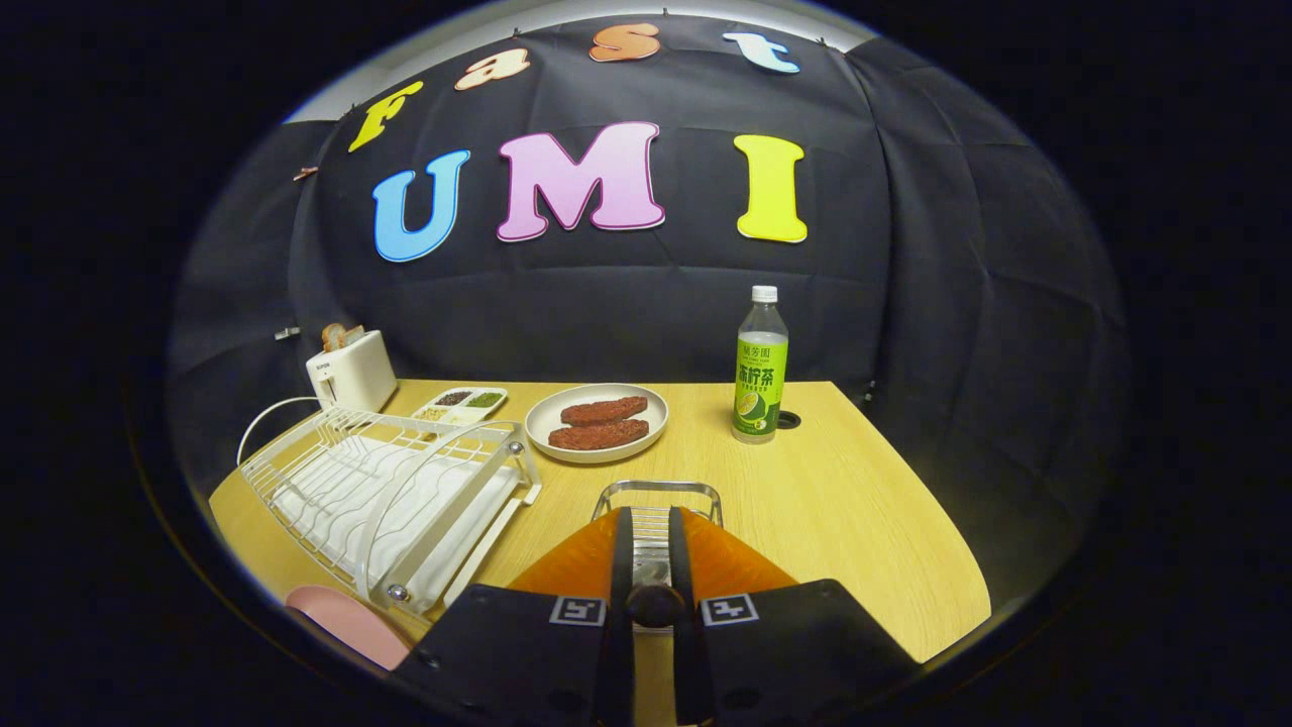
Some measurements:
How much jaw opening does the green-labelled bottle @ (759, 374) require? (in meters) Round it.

0.06 meters

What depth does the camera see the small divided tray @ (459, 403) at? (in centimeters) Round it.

52 centimeters

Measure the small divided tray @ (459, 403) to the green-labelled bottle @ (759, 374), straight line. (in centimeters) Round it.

50 centimeters

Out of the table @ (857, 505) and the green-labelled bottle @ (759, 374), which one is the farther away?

the green-labelled bottle

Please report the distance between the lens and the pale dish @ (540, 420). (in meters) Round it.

0.46 meters

